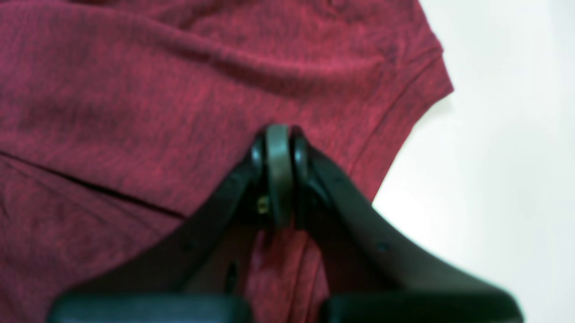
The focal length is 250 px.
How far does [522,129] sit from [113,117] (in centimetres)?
21.4

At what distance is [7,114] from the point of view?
0.367ft

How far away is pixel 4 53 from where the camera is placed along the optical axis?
11.2 centimetres

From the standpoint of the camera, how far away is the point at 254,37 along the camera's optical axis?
0.413 ft

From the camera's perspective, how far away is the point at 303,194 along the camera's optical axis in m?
0.091

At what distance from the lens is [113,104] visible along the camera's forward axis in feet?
0.363

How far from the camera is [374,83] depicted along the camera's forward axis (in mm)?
128

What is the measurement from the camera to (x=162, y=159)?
114mm

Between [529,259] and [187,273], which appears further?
[529,259]

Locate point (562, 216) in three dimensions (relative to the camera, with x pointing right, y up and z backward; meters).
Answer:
(0.158, -0.031, -0.139)

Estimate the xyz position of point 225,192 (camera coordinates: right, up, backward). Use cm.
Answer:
(-2.0, -1.0, -7.8)

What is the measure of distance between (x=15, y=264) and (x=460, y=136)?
227 millimetres

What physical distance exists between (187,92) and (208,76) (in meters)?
0.012

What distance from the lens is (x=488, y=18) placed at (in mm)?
139

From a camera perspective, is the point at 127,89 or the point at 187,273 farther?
the point at 127,89

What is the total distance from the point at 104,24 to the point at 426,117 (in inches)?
6.58

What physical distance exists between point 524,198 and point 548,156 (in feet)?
0.097

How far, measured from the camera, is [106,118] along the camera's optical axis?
0.365 ft

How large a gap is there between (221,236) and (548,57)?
20.5 cm

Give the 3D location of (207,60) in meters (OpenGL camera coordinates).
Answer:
(-0.039, 0.050, -0.120)
